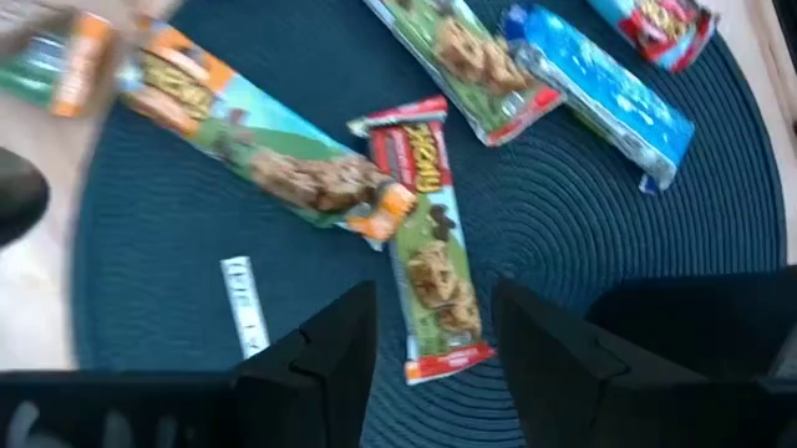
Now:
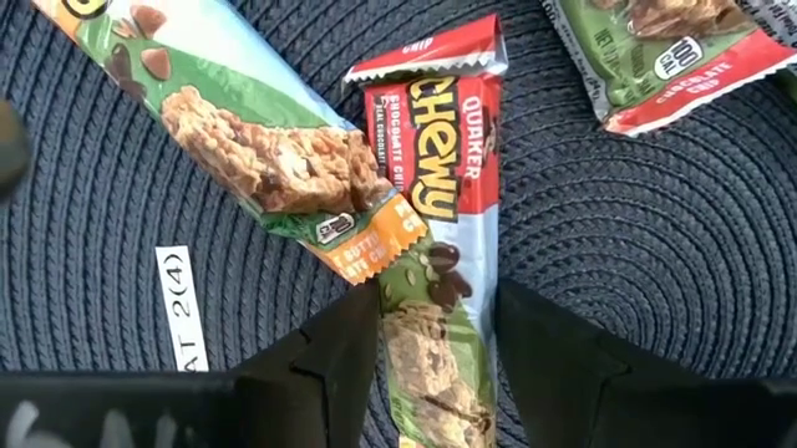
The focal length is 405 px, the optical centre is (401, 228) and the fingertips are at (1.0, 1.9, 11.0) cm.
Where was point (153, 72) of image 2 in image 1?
[243, 143]
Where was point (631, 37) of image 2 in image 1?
[487, 97]
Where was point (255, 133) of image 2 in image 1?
[308, 165]
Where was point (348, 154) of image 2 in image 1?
[360, 169]
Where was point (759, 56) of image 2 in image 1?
[548, 97]
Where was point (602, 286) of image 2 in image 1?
[508, 239]
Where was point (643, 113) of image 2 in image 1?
[502, 133]
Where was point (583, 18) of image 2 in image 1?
[459, 90]
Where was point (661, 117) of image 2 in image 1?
[512, 133]
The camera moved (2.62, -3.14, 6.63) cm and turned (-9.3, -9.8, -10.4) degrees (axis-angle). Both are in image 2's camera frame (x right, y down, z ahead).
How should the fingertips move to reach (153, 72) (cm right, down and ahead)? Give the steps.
In image 1: (243, 143)
Lens distortion: small
With the camera's turn undone = (243, 143) rotated by (9.3, 9.8, 10.4) degrees = (336, 56)
Parallax in x = 336 - 153 = 183 px
Pixels from centre = 336 - 401 = -65 px
Depth = (focal length * move right - pixels from centre * move ahead) / parallax = (405 * 2.62 - (-65) * 6.63) / 183 = (1061.1 - (-430.95)) / 183 = 1492.05 / 183 = 8.2 cm
Right of the camera = (x - centre x) * depth / focal length = (153 - 401) * 8.2 / 405 = -5.0 cm
Down from the camera = (y - centre y) * depth / focal length = (72 - 228) * 8.2 / 405 = -3.2 cm
Offset = (right, down, depth) - fingertips = (-5.0, -3.2, 8.2) - (1.0, 1.9, 11.0) = (-6.0, -5.1, -2.8) cm
Between the fingers? no
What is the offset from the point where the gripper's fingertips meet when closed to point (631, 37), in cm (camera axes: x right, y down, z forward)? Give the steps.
In image 1: (487, 97)
Lens distortion: small, but the parallax is too slight for a reliable depth
Depth by eye ≈ 9.6 cm
Right of the camera = (x - centre x) * depth / focal length = (631 - 401) * 9.6 / 405 = 5.5 cm
Down from the camera = (y - centre y) * depth / focal length = (37 - 228) * 9.6 / 405 = -4.5 cm
Offset = (right, down, depth) - fingertips = (5.5, -4.5, 9.6) - (1.0, 1.9, 11.0) = (4.5, -6.4, -1.4) cm
Between the fingers? no
